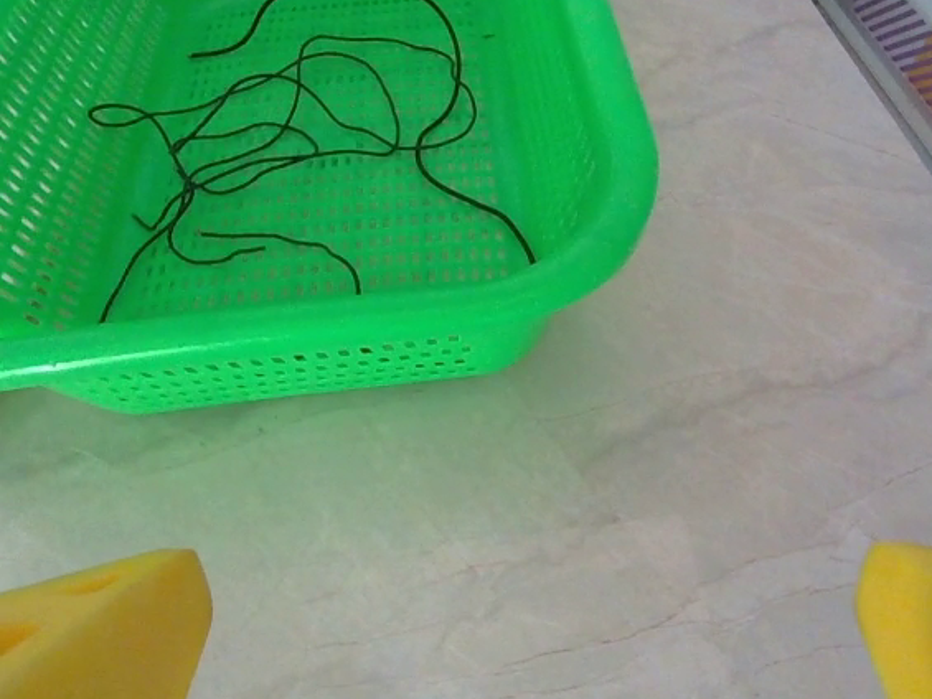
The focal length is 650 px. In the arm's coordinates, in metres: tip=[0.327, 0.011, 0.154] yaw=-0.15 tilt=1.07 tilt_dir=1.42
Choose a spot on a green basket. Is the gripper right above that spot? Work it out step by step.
Green basket: pixel (104, 17)
Going straight down, the gripper lands at: (532, 693)
Offset right in the image ≈ -0.218 m
Offset up in the image ≈ 0.304 m
Image right, in the arm's axes = (cos(yaw), sin(yaw)) = (cos(-0.15), sin(-0.15)) = (0.989, -0.149)
Image up, in the arm's axes = (-sin(yaw), cos(yaw)) = (0.149, 0.989)
Move = offset right · image right + offset up · image up = -0.218 · (0.989, -0.149) + 0.304 · (0.149, 0.989) = (-0.170, 0.333) m
New position = tip + move = (0.327, 0.011) + (-0.170, 0.333) = (0.157, 0.344) m
Length of the move = √((-0.170)² + 0.333²) = 0.374 m
Lined up (within 0.02 m)? 0.374 ≥ 0.02, so no
